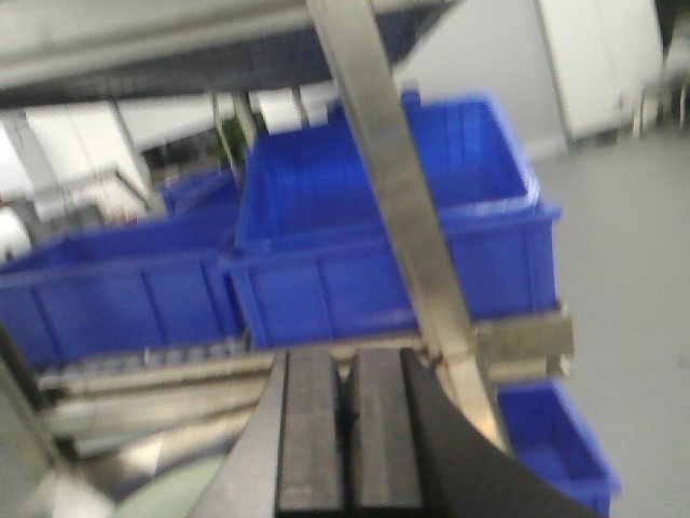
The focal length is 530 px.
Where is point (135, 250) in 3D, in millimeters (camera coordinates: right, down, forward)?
(-451, 21, 1156)

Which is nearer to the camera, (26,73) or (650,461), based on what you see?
(26,73)

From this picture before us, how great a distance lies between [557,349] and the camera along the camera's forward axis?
2.308ft

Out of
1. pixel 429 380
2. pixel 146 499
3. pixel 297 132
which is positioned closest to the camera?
pixel 429 380

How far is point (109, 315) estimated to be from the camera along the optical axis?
857 millimetres

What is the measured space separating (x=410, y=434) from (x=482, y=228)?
24.56 inches

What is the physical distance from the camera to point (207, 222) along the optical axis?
107.6 centimetres

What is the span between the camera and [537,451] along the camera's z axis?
1.266 metres

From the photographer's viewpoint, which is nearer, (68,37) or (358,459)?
(358,459)

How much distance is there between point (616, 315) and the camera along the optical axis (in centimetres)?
213.5

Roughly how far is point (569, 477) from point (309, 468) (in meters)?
1.267

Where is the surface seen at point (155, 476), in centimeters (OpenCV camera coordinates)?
(-24.3, 30.3, 69.3)

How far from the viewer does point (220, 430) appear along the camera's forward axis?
2.392ft

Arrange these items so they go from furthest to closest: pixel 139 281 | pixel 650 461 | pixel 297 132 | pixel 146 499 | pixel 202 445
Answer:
pixel 650 461
pixel 297 132
pixel 139 281
pixel 202 445
pixel 146 499

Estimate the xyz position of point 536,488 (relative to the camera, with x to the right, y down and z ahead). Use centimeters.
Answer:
(2.5, 3.3, 7.1)

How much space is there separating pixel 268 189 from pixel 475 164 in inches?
14.79

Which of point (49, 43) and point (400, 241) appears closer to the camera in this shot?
point (49, 43)

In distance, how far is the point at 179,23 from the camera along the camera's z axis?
0.511 m

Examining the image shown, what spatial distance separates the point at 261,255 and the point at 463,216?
0.912ft

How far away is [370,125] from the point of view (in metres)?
0.570

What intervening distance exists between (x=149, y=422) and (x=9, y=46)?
1.638ft

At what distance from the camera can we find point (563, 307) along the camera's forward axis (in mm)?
697

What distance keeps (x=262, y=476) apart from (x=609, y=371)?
200.7 centimetres
